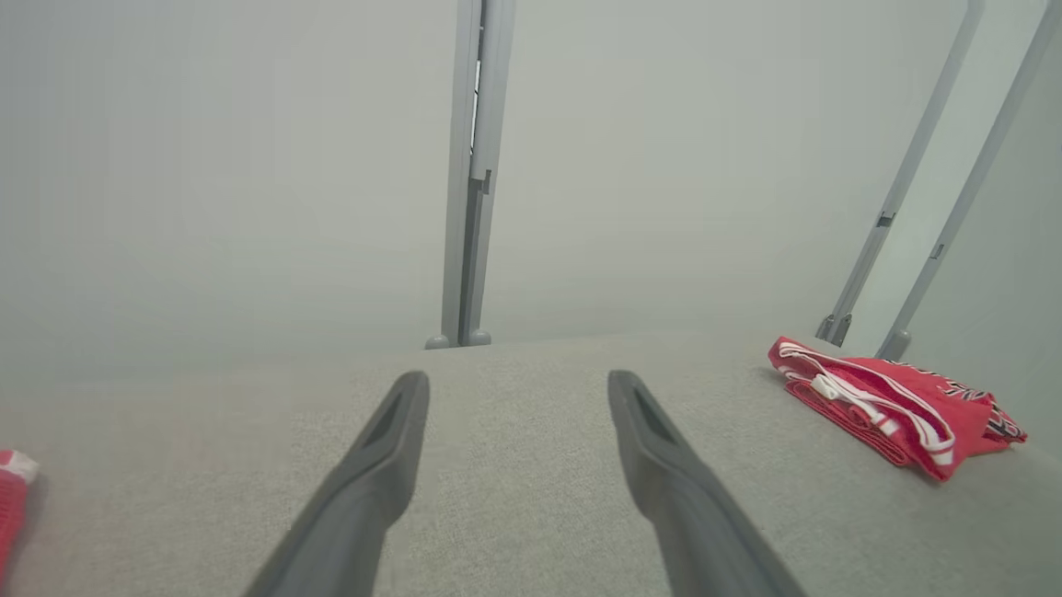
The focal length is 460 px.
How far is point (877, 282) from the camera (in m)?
1.078
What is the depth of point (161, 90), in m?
0.455
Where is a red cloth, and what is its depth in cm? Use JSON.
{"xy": [929, 421], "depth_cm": 35.6}
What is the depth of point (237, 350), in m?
0.603
